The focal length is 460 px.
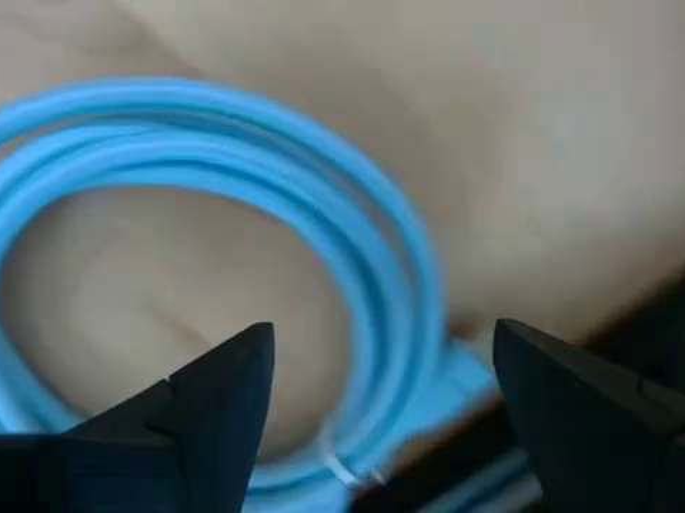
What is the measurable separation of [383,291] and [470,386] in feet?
0.198

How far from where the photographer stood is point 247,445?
85 mm

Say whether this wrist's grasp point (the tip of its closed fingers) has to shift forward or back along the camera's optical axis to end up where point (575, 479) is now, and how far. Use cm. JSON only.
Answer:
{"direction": "back", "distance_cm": 3.4}

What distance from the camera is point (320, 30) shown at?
0.116 metres

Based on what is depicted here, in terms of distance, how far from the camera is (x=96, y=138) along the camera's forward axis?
0.122 metres

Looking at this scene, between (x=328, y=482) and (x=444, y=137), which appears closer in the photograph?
(x=444, y=137)

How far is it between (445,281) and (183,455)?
0.111 meters

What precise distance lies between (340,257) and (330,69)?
54 mm

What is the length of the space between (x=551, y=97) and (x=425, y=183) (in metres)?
0.040

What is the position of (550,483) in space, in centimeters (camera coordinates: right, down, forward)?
(3.8, 4.1, 8.3)

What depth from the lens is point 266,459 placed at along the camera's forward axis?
197mm

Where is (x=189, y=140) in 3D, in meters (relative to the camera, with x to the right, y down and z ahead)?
(-0.041, -0.031, 0.121)

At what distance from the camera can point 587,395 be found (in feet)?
0.234

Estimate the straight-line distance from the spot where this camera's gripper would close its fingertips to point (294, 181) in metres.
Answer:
0.051

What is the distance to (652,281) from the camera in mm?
154

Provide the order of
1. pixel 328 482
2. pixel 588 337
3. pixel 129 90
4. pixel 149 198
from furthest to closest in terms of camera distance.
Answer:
1. pixel 328 482
2. pixel 588 337
3. pixel 149 198
4. pixel 129 90

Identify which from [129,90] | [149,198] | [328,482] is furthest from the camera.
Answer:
[328,482]

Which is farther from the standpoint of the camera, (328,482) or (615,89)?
(328,482)

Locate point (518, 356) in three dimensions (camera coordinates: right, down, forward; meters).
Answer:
(0.035, 0.020, 0.093)

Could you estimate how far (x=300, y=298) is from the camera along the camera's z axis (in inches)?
6.10

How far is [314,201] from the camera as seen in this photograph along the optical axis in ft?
0.436

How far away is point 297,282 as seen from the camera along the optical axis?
0.499 ft

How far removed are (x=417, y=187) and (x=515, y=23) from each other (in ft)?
0.159

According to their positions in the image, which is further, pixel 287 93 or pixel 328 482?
pixel 328 482

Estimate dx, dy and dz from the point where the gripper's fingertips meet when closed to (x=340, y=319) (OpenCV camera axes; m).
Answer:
(-0.010, 0.003, 0.050)

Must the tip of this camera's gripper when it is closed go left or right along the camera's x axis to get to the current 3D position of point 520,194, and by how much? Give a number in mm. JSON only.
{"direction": "right", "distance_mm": 43}

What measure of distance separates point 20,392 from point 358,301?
0.125m
